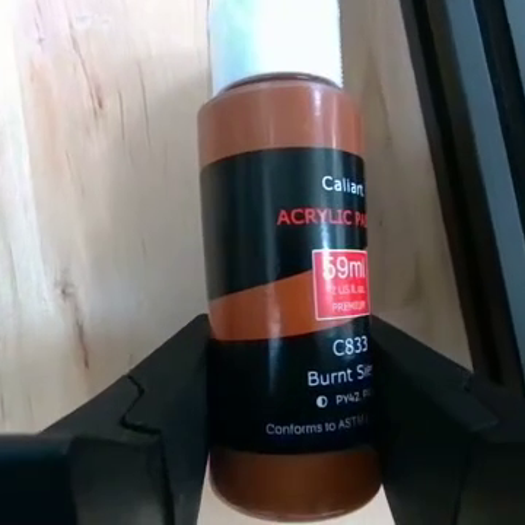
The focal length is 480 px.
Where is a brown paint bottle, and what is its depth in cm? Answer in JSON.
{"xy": [295, 468], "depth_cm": 8.2}
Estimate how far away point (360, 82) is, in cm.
12.0
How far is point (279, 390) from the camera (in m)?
0.082
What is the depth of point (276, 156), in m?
0.085
